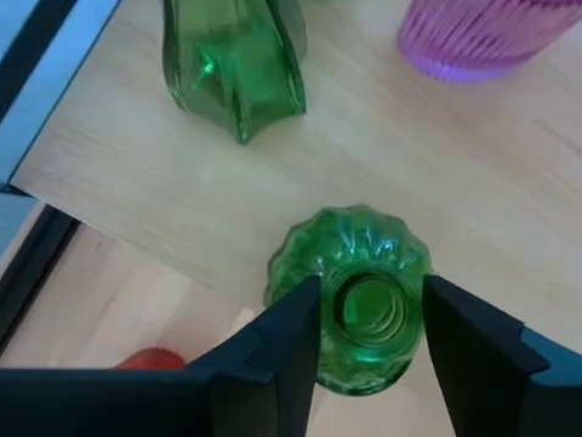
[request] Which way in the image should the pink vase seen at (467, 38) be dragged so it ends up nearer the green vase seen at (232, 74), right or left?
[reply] left
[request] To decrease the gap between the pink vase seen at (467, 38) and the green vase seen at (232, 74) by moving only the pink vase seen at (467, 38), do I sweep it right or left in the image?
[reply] left
